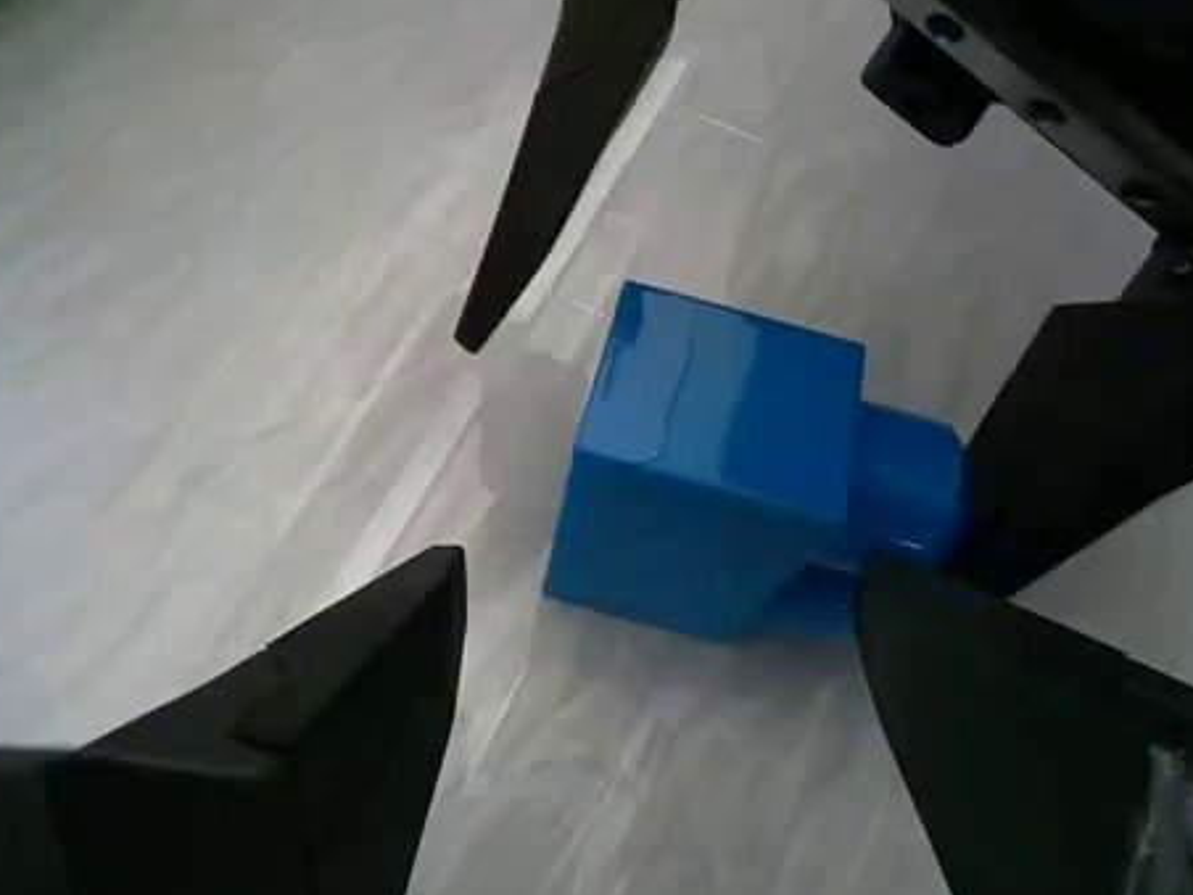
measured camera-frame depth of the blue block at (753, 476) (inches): 4.4
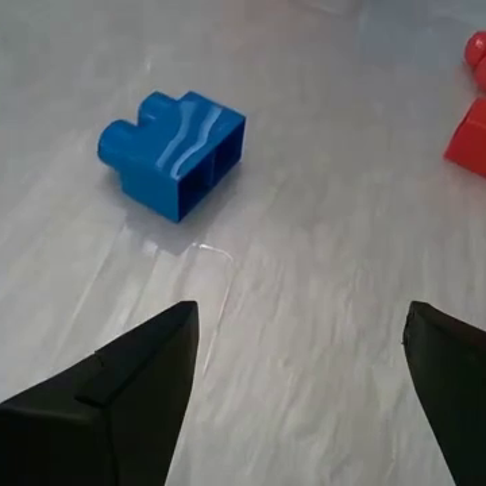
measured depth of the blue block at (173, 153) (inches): 8.3
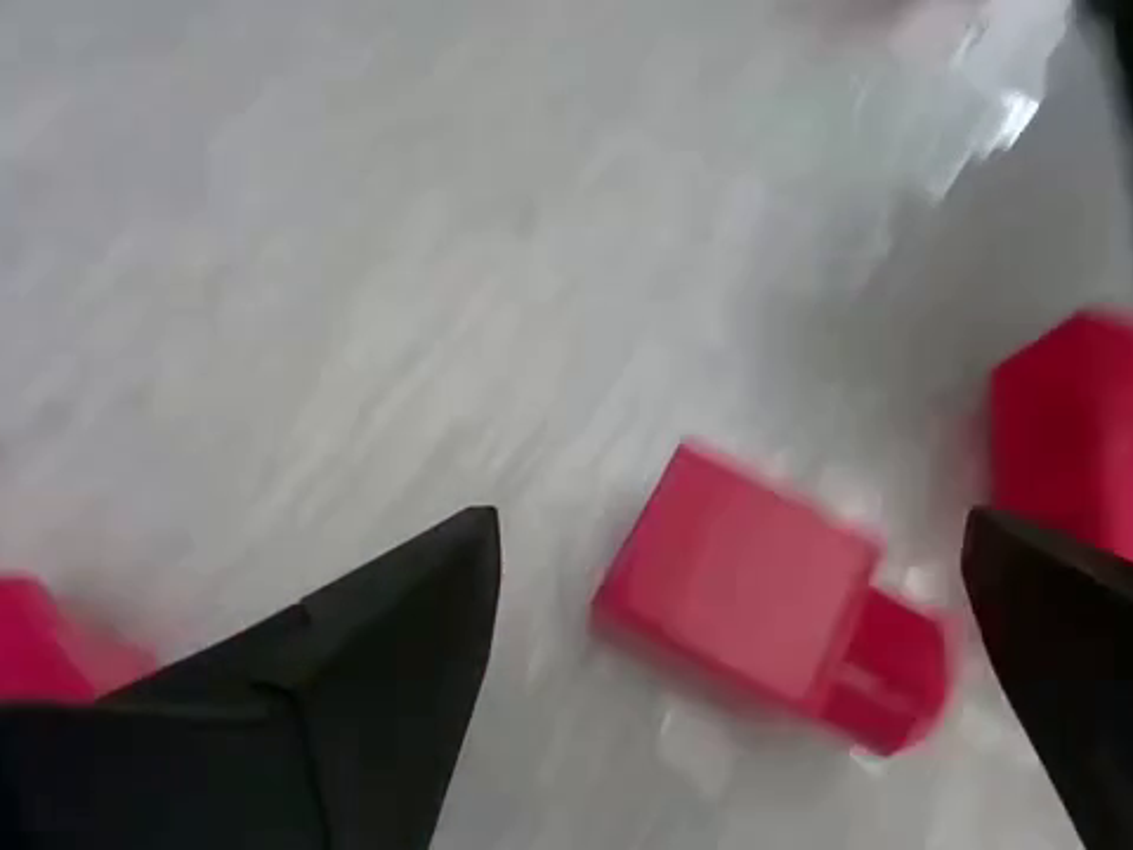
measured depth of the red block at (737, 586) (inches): 4.9
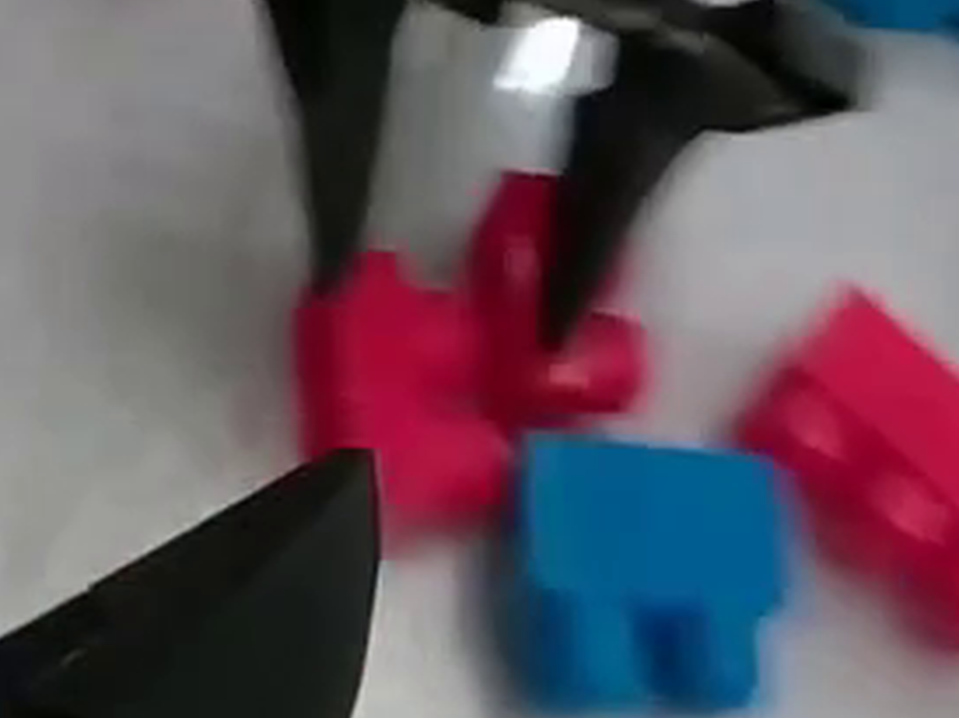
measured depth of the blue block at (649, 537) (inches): 10.3
